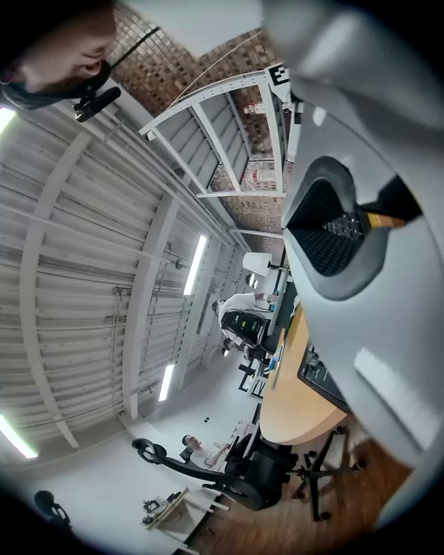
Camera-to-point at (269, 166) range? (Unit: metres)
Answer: About 1.37 m
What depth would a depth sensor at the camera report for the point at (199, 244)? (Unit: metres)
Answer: About 2.29 m
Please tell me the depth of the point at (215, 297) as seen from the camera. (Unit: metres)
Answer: About 4.14 m
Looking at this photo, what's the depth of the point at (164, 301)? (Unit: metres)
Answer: About 2.56 m
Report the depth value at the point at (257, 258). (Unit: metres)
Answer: About 0.82 m
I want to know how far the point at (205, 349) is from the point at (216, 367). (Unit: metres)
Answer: About 0.93 m
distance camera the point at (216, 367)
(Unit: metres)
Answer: About 4.45 m
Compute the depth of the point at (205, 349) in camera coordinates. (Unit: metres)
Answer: About 4.34 m
